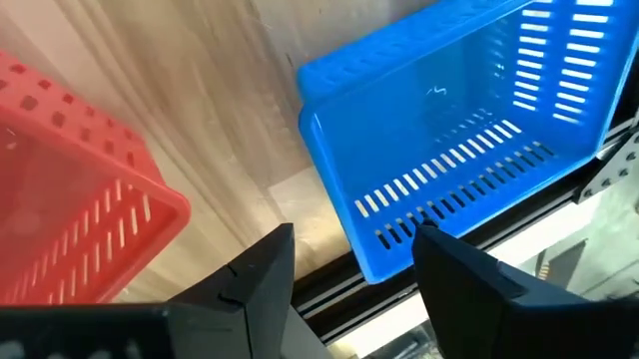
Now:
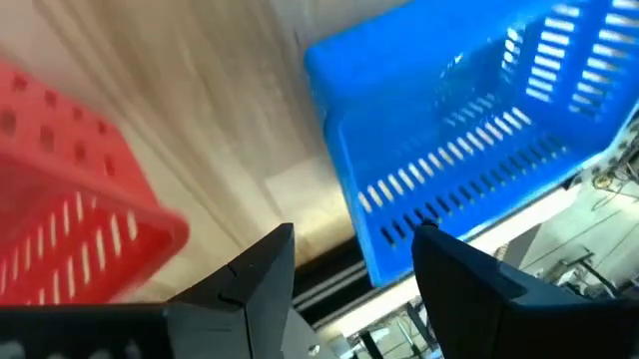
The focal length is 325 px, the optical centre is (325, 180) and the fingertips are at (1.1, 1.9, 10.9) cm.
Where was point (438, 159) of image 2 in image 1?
[432, 168]
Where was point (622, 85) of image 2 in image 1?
[598, 90]
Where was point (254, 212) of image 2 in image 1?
[259, 218]
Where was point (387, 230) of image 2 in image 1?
[383, 234]
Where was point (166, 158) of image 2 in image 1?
[180, 164]
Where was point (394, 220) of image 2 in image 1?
[390, 225]
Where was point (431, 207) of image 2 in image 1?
[427, 214]
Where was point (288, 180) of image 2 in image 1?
[289, 189]
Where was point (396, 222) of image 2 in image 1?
[392, 227]
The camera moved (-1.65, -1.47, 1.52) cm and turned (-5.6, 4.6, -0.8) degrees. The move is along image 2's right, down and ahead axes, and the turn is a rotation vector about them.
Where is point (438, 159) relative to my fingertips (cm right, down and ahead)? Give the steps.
Match in image 1: (432, 168)
Lens distortion: small
Corrected for the turn = (432, 168) rotated by (5.6, -4.6, 0.8) degrees = (405, 138)
Parallax in x = 405 − 438 = -33 px
Pixels from centre = 405 − 325 = 80 px
Depth = (focal length × move right − pixels from centre × move ahead) / parallax = (325 × (-1.65) − 80 × 1.52) / (-33) = (-536.25 − 121.6) / (-33) = -657.85 / (-33) = 19.9 cm
Right of the camera = (x − centre x) × depth / focal length = (438 − 325) × 19.9 / 325 = 6.9 cm
Down from the camera = (y − centre y) × depth / focal length = (159 − 180) × 19.9 / 325 = -1.3 cm
From the fingertips = (right, down, depth) − fingertips = (6.9, -1.3, 19.9) − (1.1, 1.9, 10.9) = (5.8, -3.2, 9.0) cm
If I closed now, would that point be between the fingertips? no
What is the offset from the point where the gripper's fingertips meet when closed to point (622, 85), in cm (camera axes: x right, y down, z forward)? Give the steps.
Match in image 1: (598, 90)
Lens distortion: small
Corrected for the turn = (598, 90) rotated by (5.6, -4.6, 0.8) degrees = (565, 65)
Parallax in x = 565 − 622 = -57 px
Pixels from centre = 565 − 325 = 240 px
Depth = (focal length × move right − pixels from centre × move ahead) / parallax = (325 × (-1.65) − 240 × 1.52) / (-57) = (-536.25 − 364.8) / (-57) = -901.05 / (-57) = 15.8 cm
Right of the camera ≈ 14.6 cm
Down from the camera ≈ -4.7 cm
From the fingertips = (right, down, depth) − fingertips = (14.6, -4.7, 15.8) − (1.1, 1.9, 10.9) = (13.5, -6.6, 4.9) cm
If I closed now, would that point be between the fingertips? no
